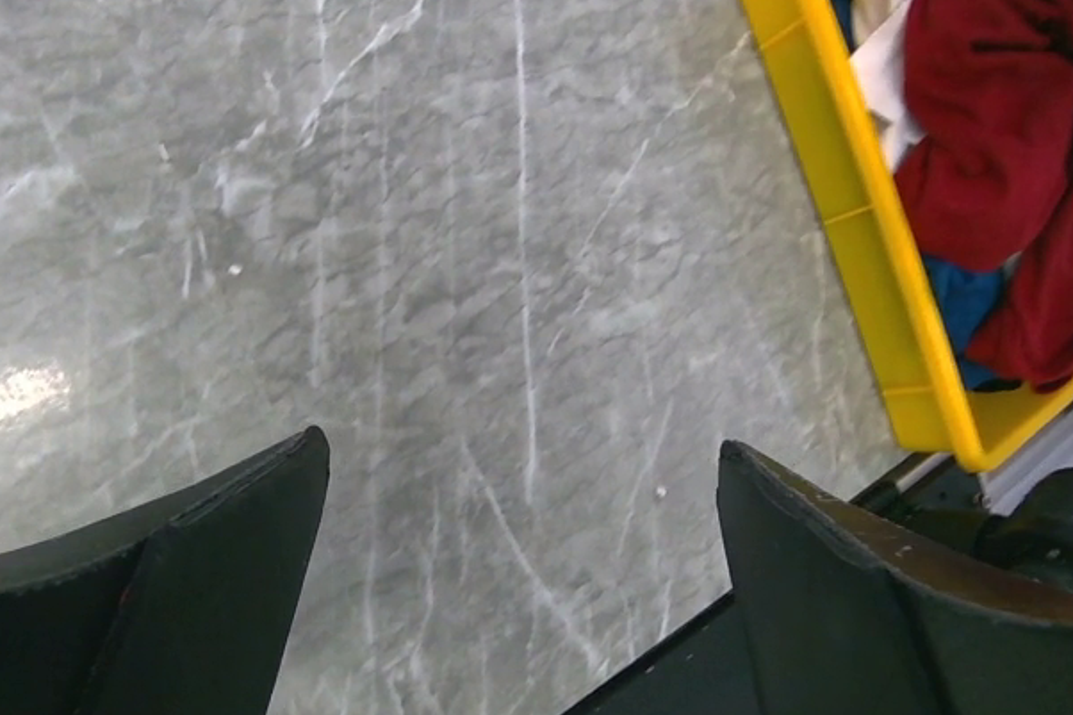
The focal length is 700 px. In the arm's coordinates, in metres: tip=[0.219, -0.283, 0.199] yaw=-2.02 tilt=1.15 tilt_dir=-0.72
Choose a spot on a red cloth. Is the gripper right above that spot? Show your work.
Red cloth: at (1011, 45)
Going straight down, the gripper lands at: (325, 477)
Gap right in the image ≈ 0.330 m
Gap up in the image ≈ 0.248 m
Image right, in the arm's axes = (cos(yaw), sin(yaw)) = (cos(-2.02), sin(-2.02)) = (-0.434, -0.901)
Image up, in the arm's axes = (-sin(yaw), cos(yaw)) = (0.901, -0.434)
Move = gap right * image right + gap up * image up = 0.330 * (-0.434, -0.901) + 0.248 * (0.901, -0.434) = (0.080, -0.405) m
Goal = tip + move = (0.219, -0.283) + (0.080, -0.405) = (0.299, -0.688) m
Distance to move = sqrt(0.080^2 + (-0.405)^2) = 0.413 m
Lined up (within 0.02 m)? 0.413 >= 0.02, so no
